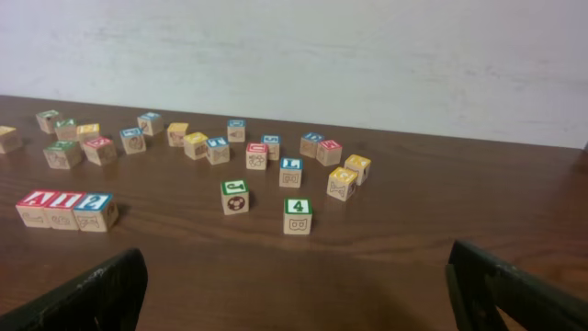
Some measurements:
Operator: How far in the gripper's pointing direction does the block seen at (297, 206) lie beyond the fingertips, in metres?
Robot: I'd say 0.217 m.
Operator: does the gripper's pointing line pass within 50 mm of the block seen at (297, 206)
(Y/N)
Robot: N
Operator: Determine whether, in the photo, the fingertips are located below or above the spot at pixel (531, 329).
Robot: In the photo, the fingertips are above the spot at pixel (531, 329).
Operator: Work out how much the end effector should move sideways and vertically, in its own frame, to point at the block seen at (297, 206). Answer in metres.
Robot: It's 0.005 m to the right and 0.113 m down.
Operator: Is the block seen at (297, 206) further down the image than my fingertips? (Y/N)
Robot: N.
